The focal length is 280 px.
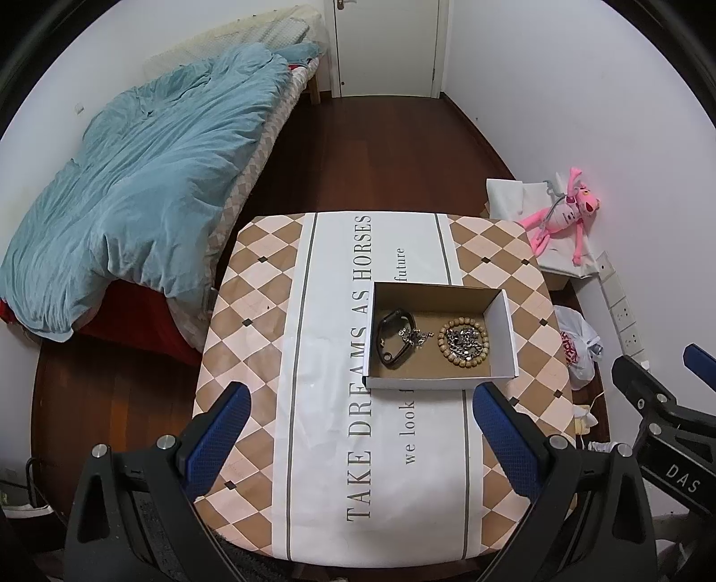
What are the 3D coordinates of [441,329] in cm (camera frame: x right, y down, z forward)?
(11.4, 3.5, 37.3)

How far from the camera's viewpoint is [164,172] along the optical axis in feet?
1.222

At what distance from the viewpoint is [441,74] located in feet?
5.383

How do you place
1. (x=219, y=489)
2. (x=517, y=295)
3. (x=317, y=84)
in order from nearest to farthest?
(x=219, y=489), (x=517, y=295), (x=317, y=84)

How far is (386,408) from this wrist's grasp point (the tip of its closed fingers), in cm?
22.5

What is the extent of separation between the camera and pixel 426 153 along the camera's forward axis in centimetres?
136.7

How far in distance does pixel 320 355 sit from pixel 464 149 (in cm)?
161.6

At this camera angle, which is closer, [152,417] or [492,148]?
[152,417]

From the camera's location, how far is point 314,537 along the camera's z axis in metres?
0.247

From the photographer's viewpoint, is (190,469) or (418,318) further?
(418,318)

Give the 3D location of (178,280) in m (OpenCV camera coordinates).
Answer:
(-0.298, -0.039, 0.379)

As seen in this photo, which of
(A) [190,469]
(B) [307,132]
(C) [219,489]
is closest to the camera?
(A) [190,469]

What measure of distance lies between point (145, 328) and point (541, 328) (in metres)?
0.803

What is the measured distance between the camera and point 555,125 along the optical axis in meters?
0.712

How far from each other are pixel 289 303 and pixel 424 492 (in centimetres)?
32.6

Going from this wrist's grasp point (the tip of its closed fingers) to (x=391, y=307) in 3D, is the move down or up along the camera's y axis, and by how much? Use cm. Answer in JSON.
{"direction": "up", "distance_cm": 3.0}

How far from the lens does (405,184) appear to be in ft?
4.009

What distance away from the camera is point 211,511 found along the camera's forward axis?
0.829 feet

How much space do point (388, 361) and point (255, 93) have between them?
2.980 ft

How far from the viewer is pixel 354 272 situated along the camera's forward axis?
431mm

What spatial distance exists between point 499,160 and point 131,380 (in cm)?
206.0

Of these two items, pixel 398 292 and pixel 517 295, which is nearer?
pixel 398 292

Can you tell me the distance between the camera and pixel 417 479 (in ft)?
0.935

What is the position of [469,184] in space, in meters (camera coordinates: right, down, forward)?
(0.561, -0.613, 1.234)

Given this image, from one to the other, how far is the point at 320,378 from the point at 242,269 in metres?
0.237

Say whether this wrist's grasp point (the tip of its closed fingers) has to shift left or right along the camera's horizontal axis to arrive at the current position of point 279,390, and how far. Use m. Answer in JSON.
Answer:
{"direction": "left", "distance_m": 0.107}

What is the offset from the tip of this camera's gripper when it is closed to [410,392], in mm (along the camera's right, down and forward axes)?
(65, 80, 209)
